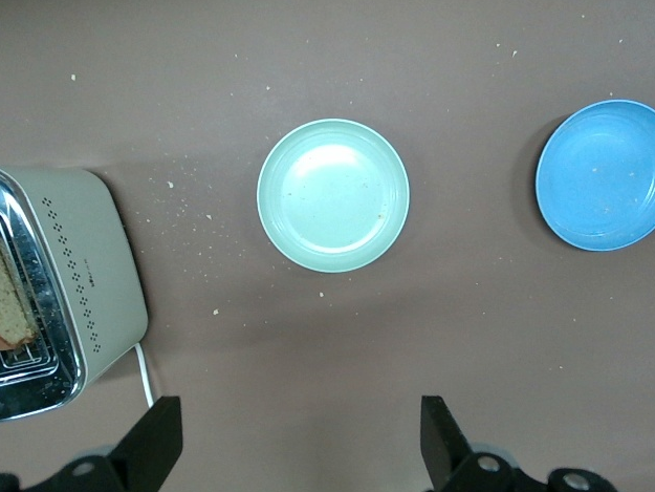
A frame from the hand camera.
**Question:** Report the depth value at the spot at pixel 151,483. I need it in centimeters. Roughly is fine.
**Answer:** 12cm from the camera.

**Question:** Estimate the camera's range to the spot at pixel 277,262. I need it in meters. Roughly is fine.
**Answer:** Depth: 0.56m.

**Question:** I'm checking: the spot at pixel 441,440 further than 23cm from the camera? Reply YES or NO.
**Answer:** NO.

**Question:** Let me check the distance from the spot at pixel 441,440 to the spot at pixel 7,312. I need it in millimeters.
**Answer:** Best guess: 404mm.

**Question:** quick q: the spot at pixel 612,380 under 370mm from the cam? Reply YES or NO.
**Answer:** NO.

